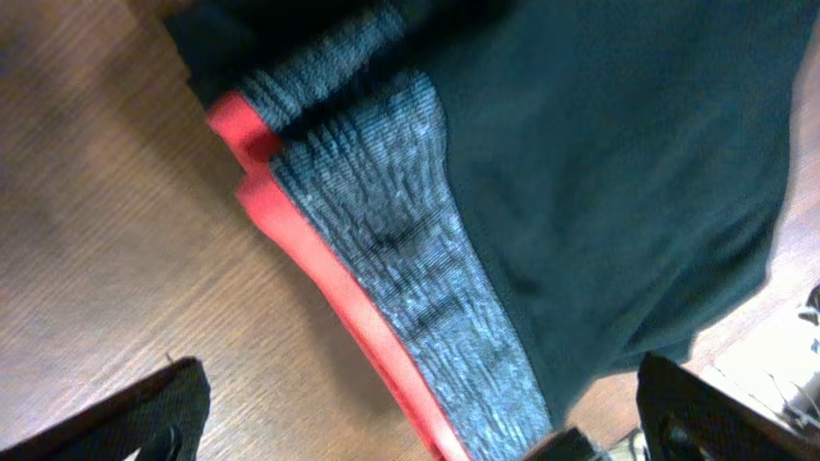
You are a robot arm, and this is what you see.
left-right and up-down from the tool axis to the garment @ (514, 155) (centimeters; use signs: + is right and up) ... (3.8, 3.3)
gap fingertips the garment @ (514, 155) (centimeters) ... 9.1
